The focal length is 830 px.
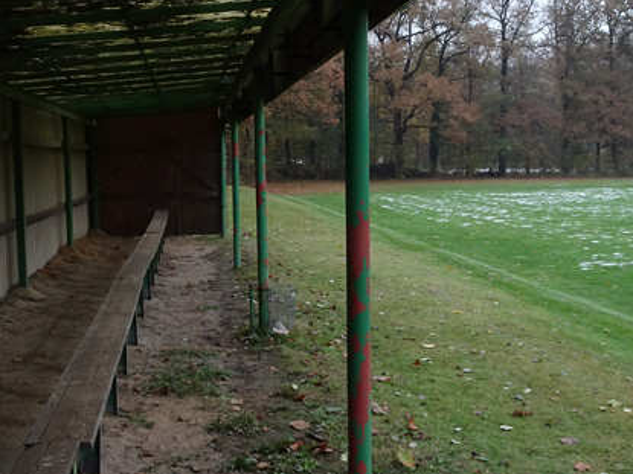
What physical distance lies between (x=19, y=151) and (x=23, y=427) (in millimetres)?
5317

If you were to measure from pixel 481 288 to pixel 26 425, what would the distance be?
24.3 feet

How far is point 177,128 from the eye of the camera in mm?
17293

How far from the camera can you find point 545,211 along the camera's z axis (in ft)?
83.0

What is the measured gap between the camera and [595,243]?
16.9 m

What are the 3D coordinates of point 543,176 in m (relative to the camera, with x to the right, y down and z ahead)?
(14.52, -3.89, 52.18)

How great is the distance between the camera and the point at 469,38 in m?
48.8

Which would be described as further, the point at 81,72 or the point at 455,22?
the point at 455,22

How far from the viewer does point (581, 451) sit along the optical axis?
5102mm

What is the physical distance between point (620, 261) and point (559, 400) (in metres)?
8.85

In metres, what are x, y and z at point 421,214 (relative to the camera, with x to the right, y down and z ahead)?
(3.24, -0.70, 25.29)

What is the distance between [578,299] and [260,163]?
4.71 meters

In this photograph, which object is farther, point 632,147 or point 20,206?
point 632,147

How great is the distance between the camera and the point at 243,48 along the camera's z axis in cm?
808

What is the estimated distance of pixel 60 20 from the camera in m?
5.60

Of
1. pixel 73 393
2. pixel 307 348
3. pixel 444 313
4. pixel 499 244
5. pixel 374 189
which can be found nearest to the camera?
pixel 73 393

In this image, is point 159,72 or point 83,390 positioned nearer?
point 83,390

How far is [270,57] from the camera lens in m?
7.48

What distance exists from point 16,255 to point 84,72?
8.75ft

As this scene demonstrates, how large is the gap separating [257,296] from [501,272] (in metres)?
6.37

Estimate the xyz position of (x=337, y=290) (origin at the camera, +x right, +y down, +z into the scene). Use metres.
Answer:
(0.29, 0.69, 10.82)

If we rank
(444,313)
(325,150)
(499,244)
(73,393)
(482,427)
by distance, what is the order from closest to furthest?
(73,393) < (482,427) < (444,313) < (499,244) < (325,150)

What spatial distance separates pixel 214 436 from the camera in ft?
17.8
